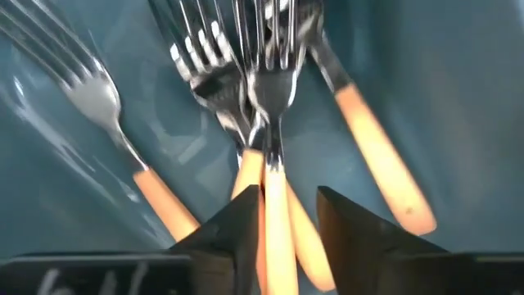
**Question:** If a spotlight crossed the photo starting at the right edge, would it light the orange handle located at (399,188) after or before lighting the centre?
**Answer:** before

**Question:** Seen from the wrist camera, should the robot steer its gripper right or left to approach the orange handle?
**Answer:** right

